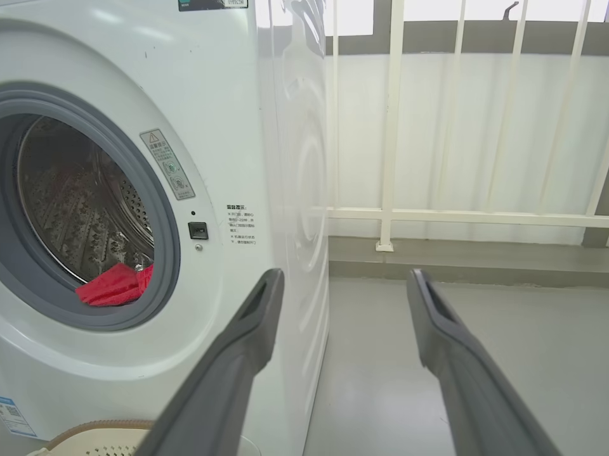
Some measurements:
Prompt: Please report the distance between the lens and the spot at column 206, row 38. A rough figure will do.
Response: The depth of the spot at column 206, row 38 is 29 cm.

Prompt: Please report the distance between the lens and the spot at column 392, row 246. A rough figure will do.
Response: The depth of the spot at column 392, row 246 is 123 cm.

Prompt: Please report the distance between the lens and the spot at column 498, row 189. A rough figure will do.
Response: The depth of the spot at column 498, row 189 is 109 cm.

